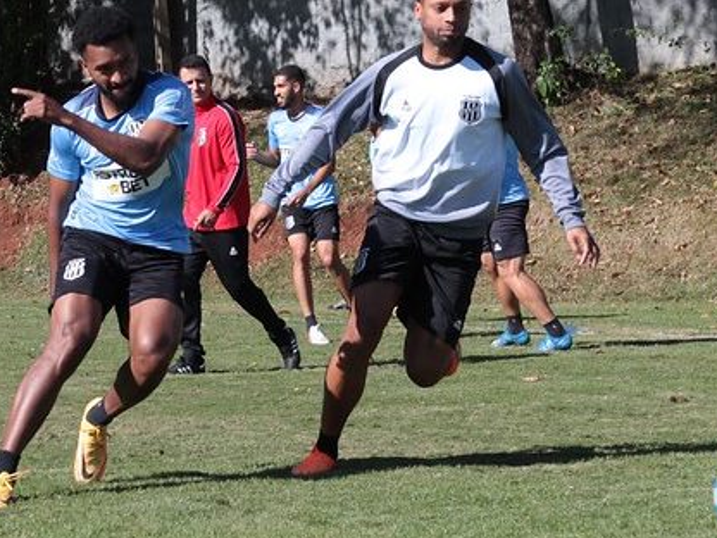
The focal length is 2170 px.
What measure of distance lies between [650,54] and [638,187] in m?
3.84

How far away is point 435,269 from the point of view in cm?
901

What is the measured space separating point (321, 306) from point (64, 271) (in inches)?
565

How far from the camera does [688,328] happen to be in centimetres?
1831

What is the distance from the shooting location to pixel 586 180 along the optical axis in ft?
89.1

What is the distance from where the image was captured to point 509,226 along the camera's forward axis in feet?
49.4

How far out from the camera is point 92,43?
8.53 m

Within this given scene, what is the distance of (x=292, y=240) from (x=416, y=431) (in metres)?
6.38

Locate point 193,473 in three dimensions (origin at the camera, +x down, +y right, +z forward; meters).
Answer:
(0.86, -0.69, 9.11)

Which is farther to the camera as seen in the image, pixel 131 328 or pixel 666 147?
pixel 666 147

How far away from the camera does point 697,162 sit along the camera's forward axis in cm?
2653

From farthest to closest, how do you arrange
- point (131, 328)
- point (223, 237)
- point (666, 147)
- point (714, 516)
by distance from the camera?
1. point (666, 147)
2. point (223, 237)
3. point (131, 328)
4. point (714, 516)

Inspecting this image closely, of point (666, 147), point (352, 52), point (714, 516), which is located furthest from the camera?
point (352, 52)

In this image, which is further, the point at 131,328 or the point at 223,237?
the point at 223,237

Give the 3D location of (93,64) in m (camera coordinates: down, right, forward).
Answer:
(-0.81, -1.04, 8.61)

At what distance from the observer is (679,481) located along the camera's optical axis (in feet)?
27.5

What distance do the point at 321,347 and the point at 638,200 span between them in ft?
33.6

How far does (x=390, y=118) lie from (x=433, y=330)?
907 mm

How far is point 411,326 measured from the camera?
9159 mm

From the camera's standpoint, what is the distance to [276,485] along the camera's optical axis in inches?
341

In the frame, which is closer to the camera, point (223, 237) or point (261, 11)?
point (223, 237)

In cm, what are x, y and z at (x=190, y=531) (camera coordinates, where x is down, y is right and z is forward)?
(89, -57, 735)

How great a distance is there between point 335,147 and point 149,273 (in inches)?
36.8
